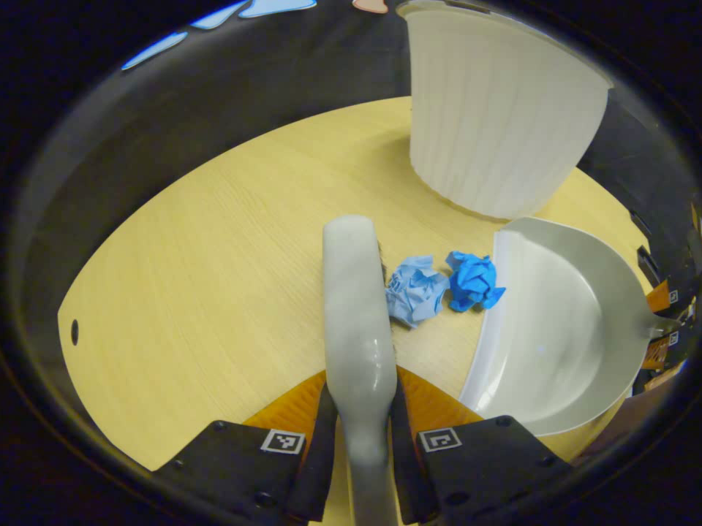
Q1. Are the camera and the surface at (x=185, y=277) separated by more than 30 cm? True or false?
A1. False.

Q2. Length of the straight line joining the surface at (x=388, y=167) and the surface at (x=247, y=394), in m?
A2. Best guess: 0.320 m.

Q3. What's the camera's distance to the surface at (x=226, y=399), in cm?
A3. Estimated at 14.2 cm.

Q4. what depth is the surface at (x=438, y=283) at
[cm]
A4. About 16.0 cm from the camera.

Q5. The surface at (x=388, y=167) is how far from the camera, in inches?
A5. Roughly 10.9 in from the viewpoint.

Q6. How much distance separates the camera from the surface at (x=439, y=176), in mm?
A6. The depth is 226 mm.

